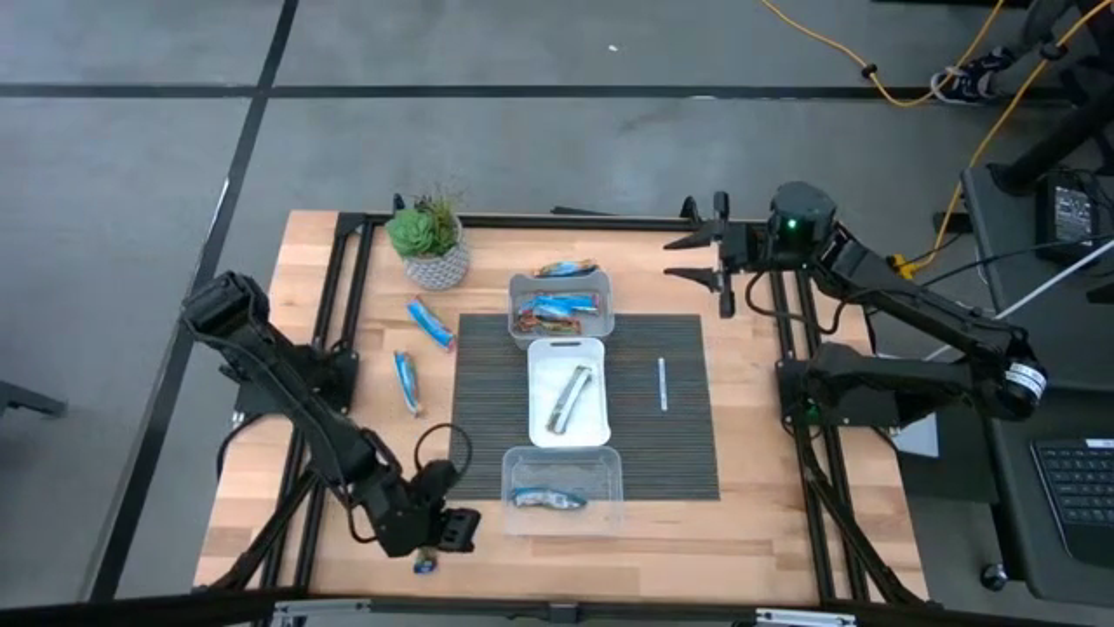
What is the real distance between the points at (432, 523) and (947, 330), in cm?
71.4
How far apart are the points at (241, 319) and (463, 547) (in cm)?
41.1
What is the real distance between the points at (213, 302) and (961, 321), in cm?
91.9
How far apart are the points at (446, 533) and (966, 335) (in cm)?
70.0
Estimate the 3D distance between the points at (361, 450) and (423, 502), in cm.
13.0
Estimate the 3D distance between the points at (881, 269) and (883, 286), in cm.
2.5
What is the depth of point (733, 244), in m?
0.738
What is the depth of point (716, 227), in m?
0.806
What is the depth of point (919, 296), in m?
0.703
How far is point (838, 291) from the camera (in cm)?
73.8
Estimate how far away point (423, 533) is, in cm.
75.7
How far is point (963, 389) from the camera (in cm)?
72.5
